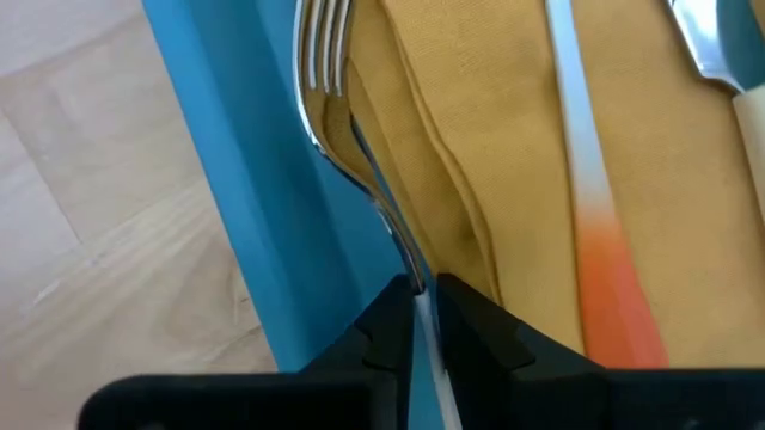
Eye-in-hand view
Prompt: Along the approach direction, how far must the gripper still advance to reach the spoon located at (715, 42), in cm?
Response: 1.6 centimeters

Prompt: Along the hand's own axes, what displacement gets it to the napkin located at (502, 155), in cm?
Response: Right 2.1 centimeters / up 3.6 centimeters / forward 0.7 centimeters

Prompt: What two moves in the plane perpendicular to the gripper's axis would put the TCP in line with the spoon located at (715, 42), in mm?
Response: Right 78 millimeters / up 65 millimeters

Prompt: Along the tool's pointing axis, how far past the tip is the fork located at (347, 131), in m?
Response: 0.013 meters

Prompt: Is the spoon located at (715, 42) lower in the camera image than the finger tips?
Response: No

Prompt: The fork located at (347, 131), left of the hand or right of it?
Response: Left

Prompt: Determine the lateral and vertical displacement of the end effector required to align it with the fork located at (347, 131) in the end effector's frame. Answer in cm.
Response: Left 2.1 centimeters / up 4.1 centimeters

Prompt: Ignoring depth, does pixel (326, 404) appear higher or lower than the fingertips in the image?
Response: Lower

